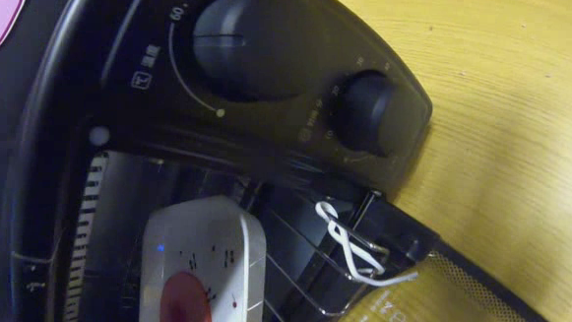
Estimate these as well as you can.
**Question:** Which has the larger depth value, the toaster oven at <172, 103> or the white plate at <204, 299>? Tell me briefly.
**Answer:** That would be the white plate.

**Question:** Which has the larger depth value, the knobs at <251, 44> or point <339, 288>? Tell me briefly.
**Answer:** That would be point <339, 288>.

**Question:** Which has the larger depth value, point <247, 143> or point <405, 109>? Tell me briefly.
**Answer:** That would be point <405, 109>.

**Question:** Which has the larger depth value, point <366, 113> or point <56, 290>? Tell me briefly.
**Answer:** That would be point <366, 113>.

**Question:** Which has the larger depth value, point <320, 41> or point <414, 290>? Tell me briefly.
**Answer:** That would be point <414, 290>.

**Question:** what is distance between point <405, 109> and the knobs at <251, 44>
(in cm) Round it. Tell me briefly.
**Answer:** Around 7 cm, point to point.

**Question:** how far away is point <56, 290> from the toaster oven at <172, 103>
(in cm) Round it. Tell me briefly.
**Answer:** It comes to 8 cm.

